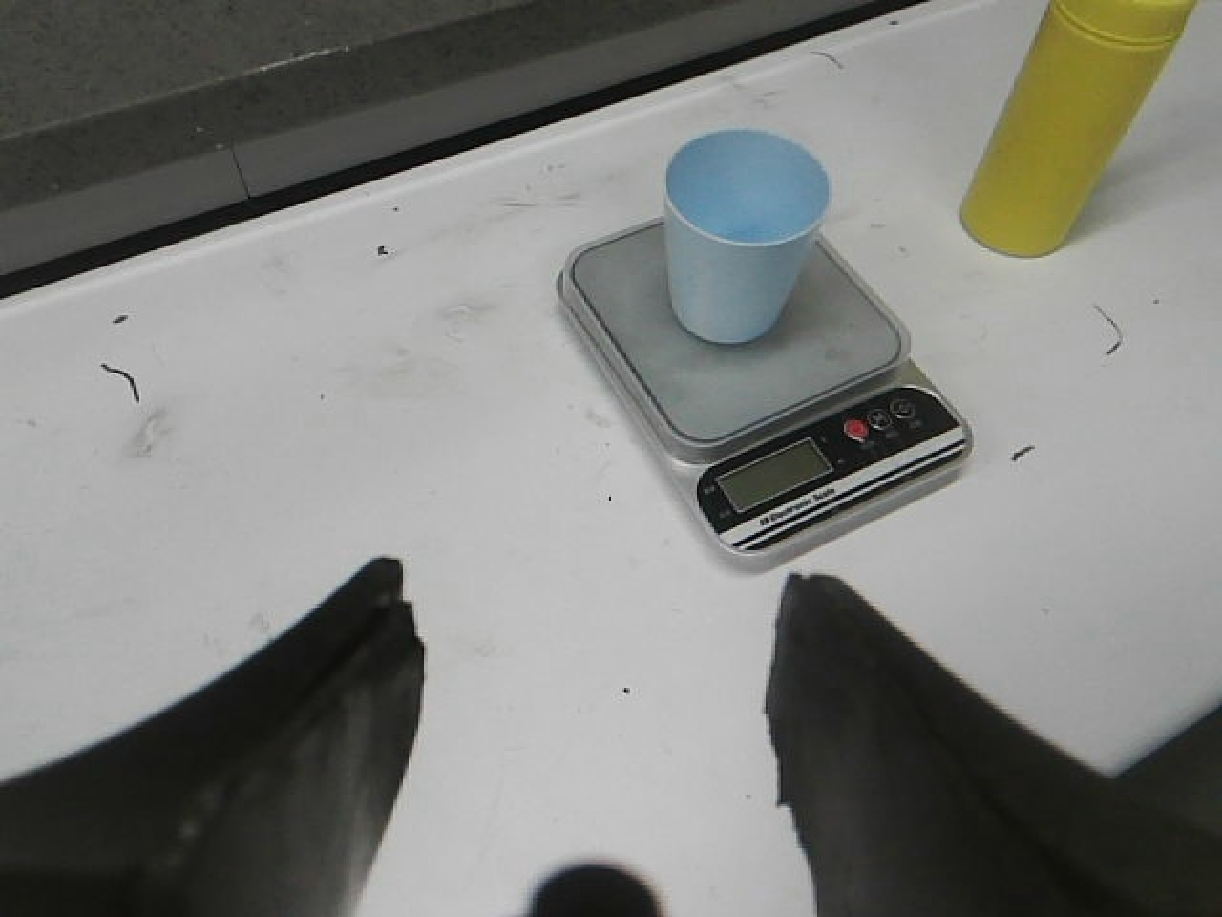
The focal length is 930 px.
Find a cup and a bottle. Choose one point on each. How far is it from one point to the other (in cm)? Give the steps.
Cup: pixel (749, 195), depth: about 46.0 cm
Bottle: pixel (1096, 56), depth: about 45.1 cm
Difference across the image: about 17.6 cm
Depth difference = 46.0 - 45.1 = 0.9 cm
Distance = sqrt(difference across the image^2 + depth difference^2) = sqrt(17.6^2 + 0.9^2) = 17.6 cm
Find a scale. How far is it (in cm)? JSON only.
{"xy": [795, 434], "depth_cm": 45.8}
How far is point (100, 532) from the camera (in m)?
0.445
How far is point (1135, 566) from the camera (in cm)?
44.6
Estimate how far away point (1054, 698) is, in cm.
40.7
